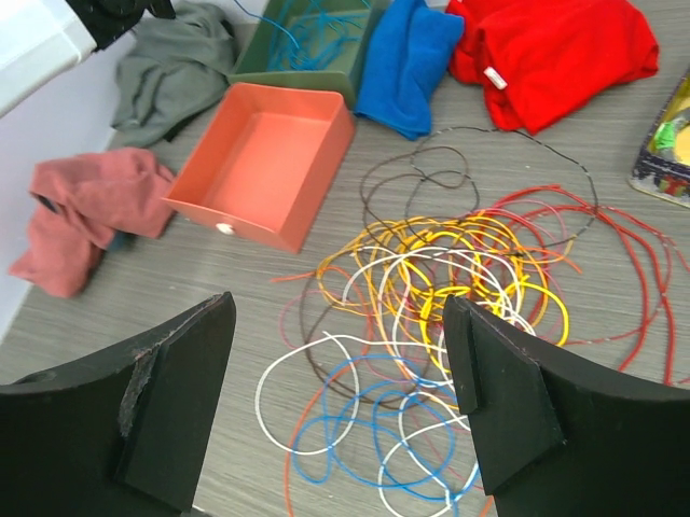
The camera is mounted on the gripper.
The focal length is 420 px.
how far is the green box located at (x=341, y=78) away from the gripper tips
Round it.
roughly 0.44 m
